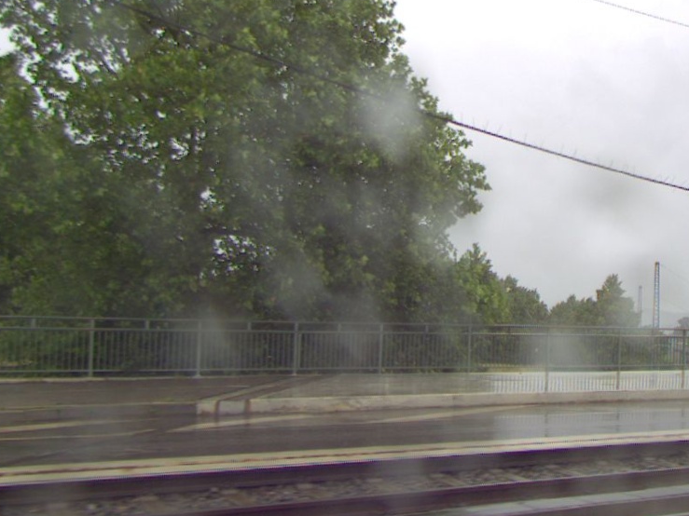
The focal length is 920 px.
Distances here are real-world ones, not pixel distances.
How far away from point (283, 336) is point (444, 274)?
4.17 m

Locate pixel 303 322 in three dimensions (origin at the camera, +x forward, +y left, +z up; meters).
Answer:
(22.98, 0.98, -1.57)

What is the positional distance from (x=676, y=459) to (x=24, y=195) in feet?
42.4

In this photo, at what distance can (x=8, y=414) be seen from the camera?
14.3 metres

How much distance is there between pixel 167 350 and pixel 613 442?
13.0 m

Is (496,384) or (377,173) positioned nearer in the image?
(496,384)

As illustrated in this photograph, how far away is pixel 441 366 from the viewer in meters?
24.3

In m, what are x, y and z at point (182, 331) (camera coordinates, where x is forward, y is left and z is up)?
(22.41, 3.84, -1.70)

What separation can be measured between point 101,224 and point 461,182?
1080 cm

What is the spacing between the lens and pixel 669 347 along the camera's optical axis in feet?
87.8

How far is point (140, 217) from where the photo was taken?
20.2 metres

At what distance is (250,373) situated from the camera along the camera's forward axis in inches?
766

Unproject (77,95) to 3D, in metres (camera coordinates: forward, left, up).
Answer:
(19.59, 5.40, 3.17)

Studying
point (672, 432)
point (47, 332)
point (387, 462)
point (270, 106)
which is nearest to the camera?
point (387, 462)

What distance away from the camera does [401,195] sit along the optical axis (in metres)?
22.9

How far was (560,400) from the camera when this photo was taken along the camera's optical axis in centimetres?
1912

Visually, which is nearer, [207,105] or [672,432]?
[672,432]

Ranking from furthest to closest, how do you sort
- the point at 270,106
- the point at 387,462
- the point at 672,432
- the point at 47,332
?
the point at 47,332, the point at 270,106, the point at 672,432, the point at 387,462

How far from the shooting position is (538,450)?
9118 mm

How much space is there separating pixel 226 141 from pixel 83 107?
2.89 m

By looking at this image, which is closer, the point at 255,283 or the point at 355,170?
the point at 255,283

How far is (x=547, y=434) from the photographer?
10.4 metres

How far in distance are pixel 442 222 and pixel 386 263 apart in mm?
2978
